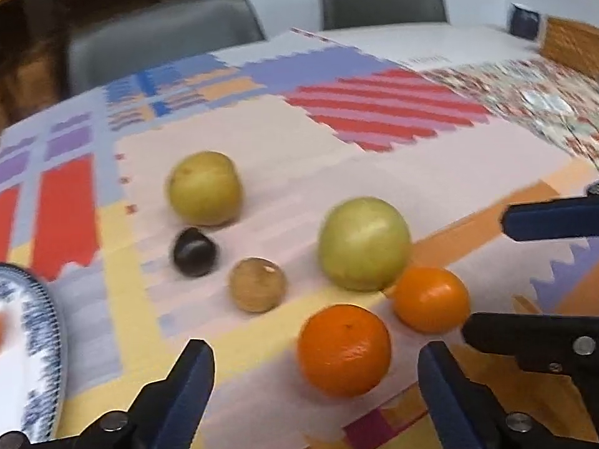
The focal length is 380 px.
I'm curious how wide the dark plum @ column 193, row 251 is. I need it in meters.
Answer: 0.028 m
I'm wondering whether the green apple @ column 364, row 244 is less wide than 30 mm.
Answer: No
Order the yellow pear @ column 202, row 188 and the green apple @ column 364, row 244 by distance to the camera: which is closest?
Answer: The green apple
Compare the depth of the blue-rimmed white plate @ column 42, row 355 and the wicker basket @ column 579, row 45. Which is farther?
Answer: The wicker basket
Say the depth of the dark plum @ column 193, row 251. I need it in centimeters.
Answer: 20.3 cm
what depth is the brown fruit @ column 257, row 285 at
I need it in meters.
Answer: 0.182 m
